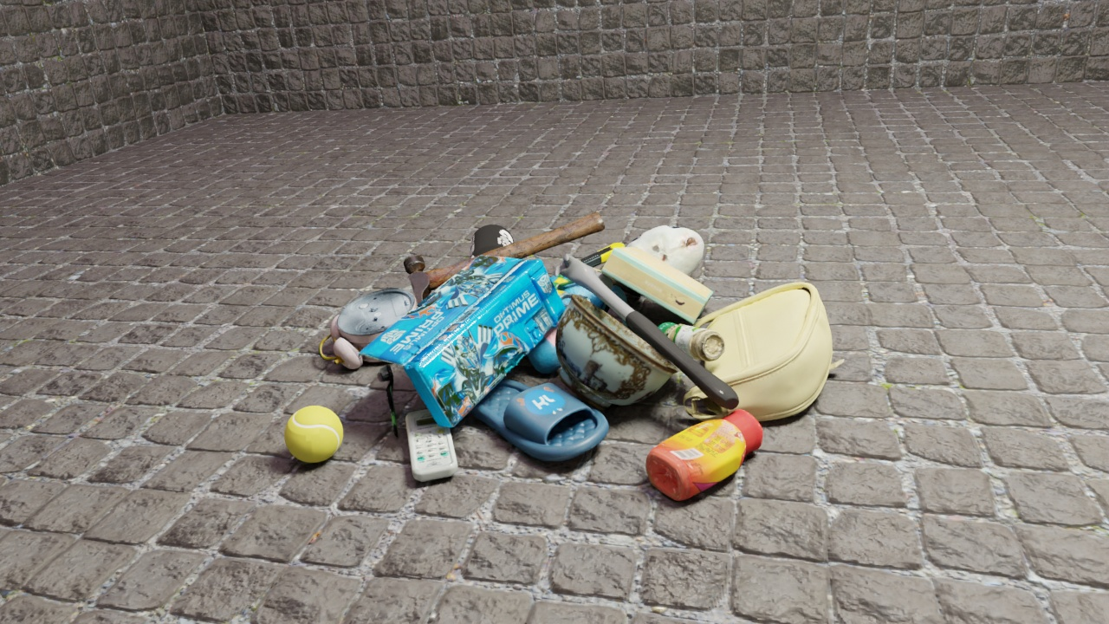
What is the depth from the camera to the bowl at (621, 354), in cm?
97.0
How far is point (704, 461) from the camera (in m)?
0.818
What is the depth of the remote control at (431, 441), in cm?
92.1
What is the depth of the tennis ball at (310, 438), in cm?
92.0
